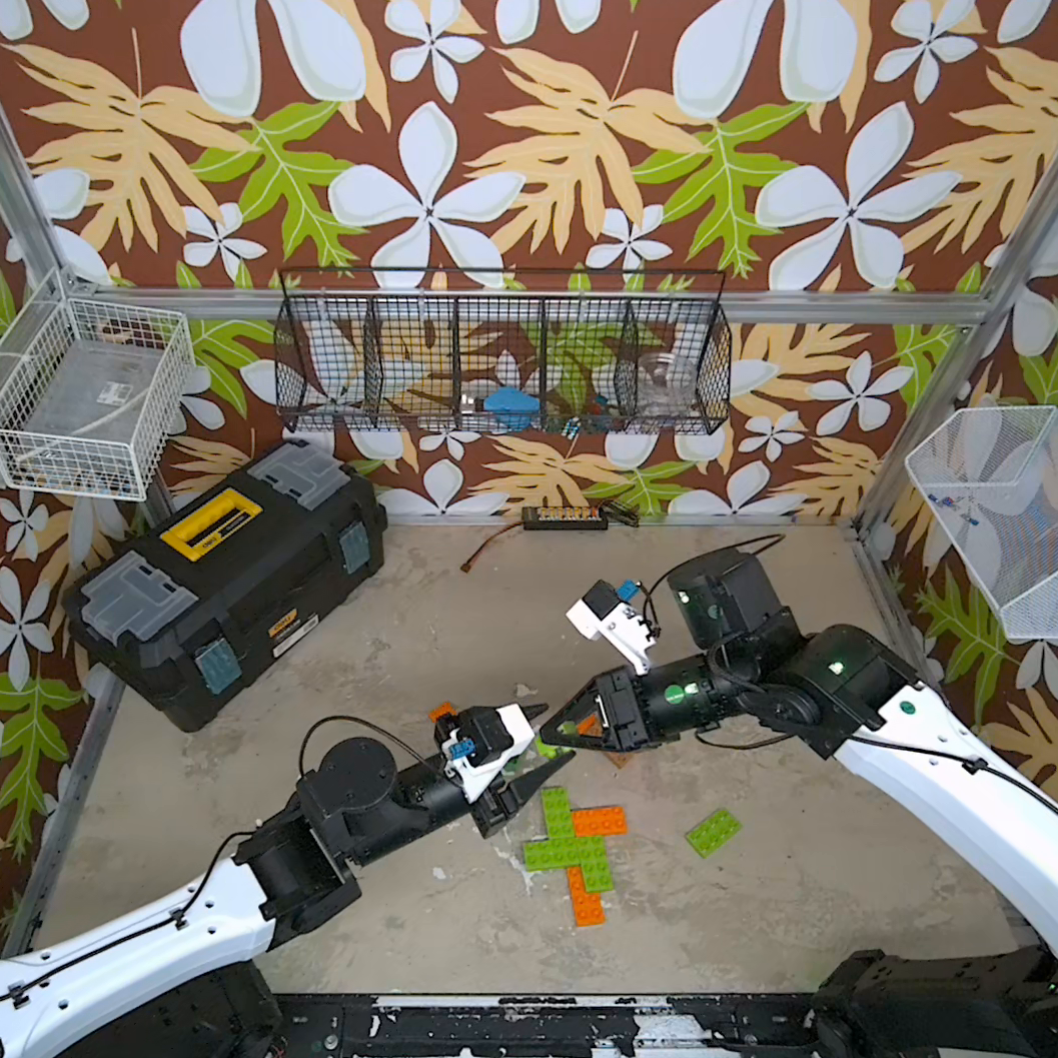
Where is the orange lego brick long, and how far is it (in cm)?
(589, 908), 84.3 cm
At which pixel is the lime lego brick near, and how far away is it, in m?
(713, 834), 0.901 m
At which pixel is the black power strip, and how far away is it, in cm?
(532, 519), 122.5 cm
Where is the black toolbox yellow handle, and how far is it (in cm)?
(176, 621), 87.8 cm
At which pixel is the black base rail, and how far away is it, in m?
(768, 1040), 0.757 m
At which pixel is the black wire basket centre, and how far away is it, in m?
(427, 348), 1.002 m
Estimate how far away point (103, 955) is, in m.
0.47
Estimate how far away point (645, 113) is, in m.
0.79
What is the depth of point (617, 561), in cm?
118.0
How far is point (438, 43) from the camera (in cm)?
74.2
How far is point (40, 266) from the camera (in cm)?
88.8
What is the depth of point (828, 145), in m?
0.82
